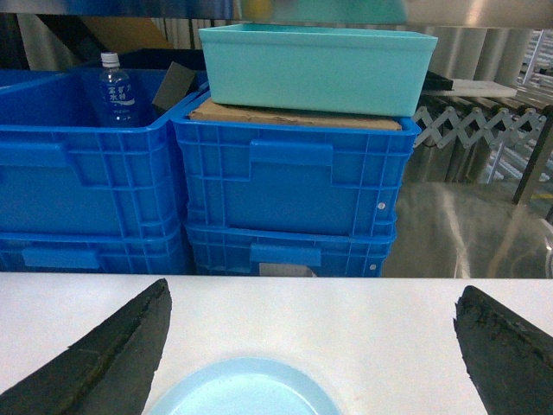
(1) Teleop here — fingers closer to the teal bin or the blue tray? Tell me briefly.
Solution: Nearer: the blue tray
